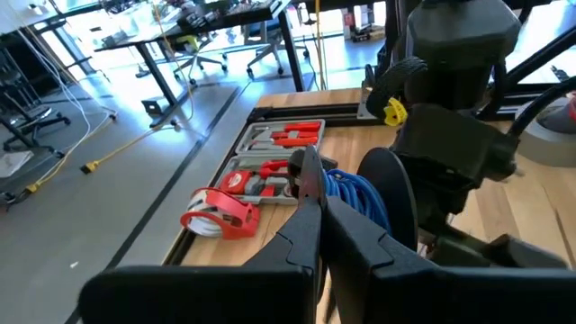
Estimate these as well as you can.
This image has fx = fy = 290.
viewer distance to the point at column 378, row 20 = 3.31 meters
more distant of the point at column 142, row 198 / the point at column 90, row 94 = the point at column 90, row 94
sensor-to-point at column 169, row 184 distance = 2.23 meters
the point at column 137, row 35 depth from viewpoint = 2.40 meters
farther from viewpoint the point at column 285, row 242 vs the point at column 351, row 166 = the point at column 351, row 166
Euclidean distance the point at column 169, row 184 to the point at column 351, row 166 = 1.93 meters
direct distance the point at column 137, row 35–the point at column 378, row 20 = 2.52 meters
